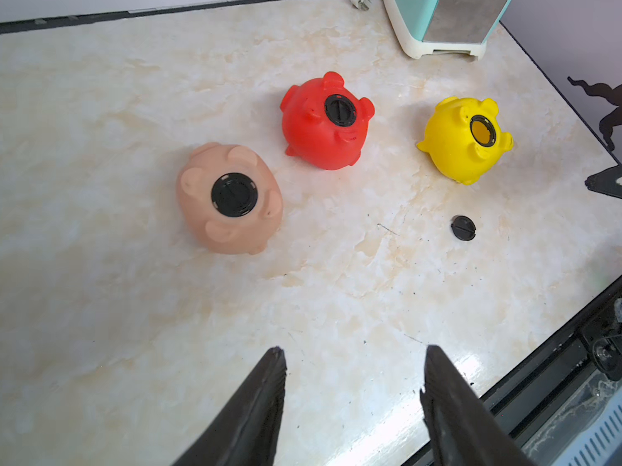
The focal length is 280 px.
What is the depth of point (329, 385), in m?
0.317
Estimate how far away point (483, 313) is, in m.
0.387
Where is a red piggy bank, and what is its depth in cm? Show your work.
Location: (324, 119)
Edge pixels: (280, 104), (366, 133)
Apparent size = √((366 − 280)² + (133 − 104)²) = 91 px
Real size ≈ 11.7 cm
Distance from the camera = focal length × real size ÷ apparent size = 280 × 11.7 ÷ 91 = 36.0 cm
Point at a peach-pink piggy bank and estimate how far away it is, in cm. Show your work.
Location: (227, 186)
Edge pixels: (177, 197), (281, 199)
Apparent size = √((281 − 177)² + (199 − 197)²) = 104 px
Real size ≈ 9.8 cm
Distance from the camera = focal length × real size ÷ apparent size = 280 × 9.8 ÷ 104 = 26.4 cm
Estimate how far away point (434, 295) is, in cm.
38.3
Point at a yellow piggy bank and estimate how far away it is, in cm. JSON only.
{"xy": [465, 143], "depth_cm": 38.1}
